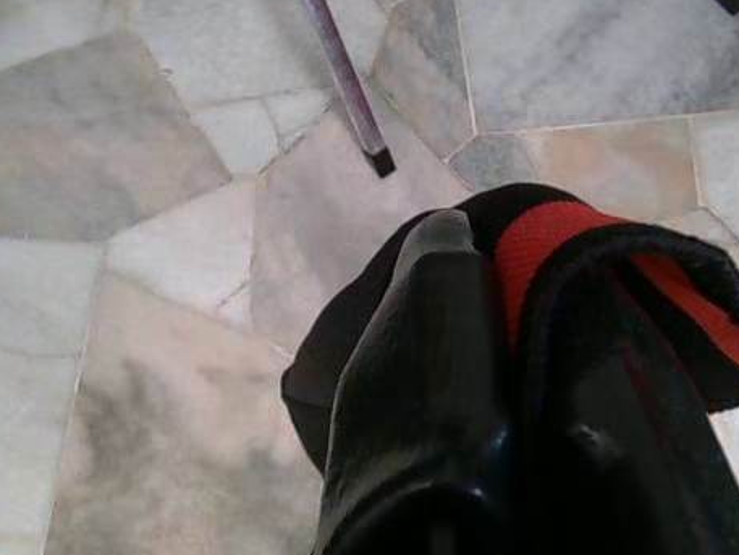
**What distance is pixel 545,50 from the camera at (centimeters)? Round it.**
75

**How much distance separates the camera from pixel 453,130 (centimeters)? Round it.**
73

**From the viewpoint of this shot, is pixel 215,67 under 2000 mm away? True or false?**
True

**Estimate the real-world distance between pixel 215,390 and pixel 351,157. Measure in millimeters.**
288

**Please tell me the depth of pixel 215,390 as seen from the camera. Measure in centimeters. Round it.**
67

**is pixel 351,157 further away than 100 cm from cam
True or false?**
False

